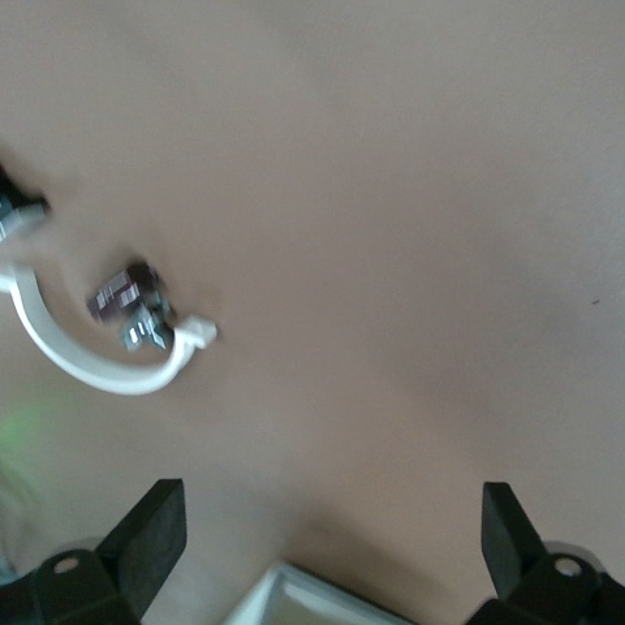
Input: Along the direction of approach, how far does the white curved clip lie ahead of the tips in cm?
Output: 30.6 cm.
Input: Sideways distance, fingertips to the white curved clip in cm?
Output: 22.9 cm left.
